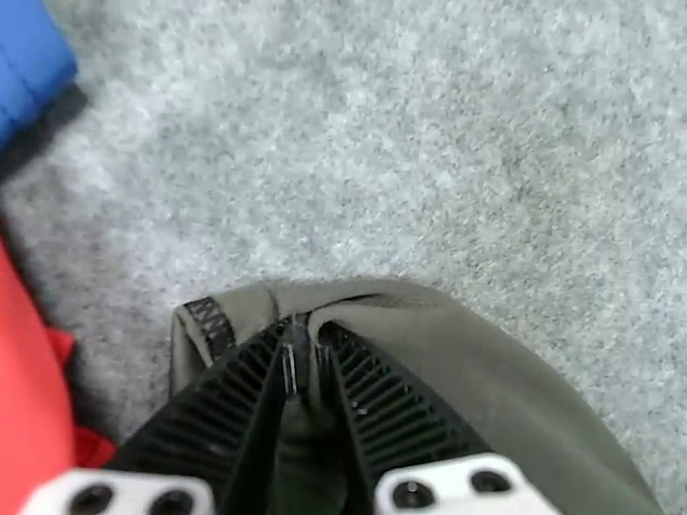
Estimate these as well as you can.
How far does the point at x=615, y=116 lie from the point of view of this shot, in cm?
13.5 centimetres

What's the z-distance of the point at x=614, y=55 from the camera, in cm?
13.2 centimetres

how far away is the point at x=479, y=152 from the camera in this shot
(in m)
0.129 metres

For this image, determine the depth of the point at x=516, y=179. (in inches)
5.2 inches

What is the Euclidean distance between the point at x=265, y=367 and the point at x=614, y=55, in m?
0.122 metres

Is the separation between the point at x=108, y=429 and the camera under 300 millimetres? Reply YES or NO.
YES

